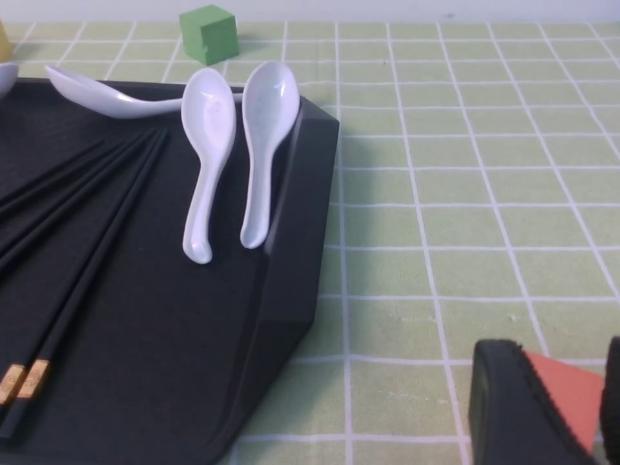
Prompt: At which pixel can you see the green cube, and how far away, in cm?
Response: [210, 33], 51.7 cm

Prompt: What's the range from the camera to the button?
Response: I don't see a button.

